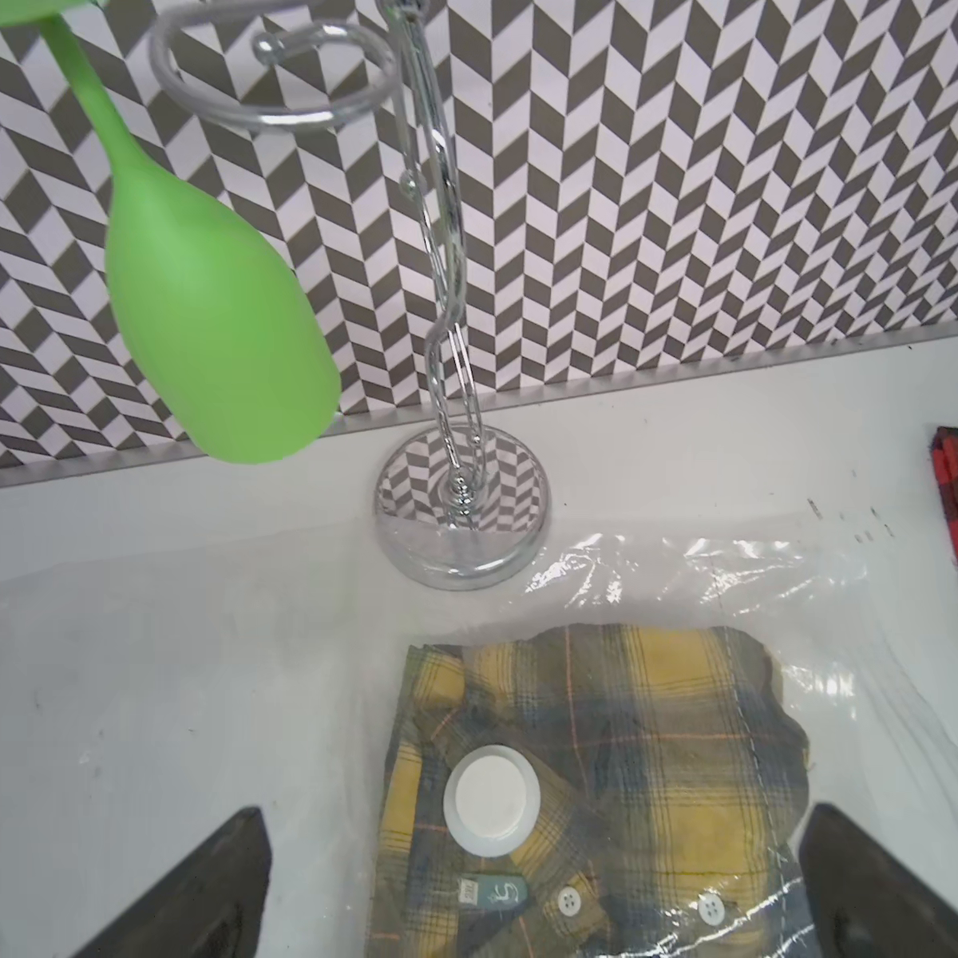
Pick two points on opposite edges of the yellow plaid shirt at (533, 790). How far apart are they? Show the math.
Physical size ≈ 22.5 cm
Edges: (386, 792), (807, 789)
Apparent size = √((807 − 386)² + (792 − 789)²) = 421 px
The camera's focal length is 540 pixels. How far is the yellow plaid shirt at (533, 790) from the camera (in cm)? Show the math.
Distance = focal length × physical size ÷ apparent size = 540 × 22.5 ÷ 421 = 28.9 cm
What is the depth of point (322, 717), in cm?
36.7
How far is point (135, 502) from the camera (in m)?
0.453
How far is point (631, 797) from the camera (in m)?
0.287
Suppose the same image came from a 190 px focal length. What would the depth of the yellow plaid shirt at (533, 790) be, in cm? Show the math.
Distance = focal length × physical size ÷ apparent size = 190 × 22.5 ÷ 421 = 10.2 cm
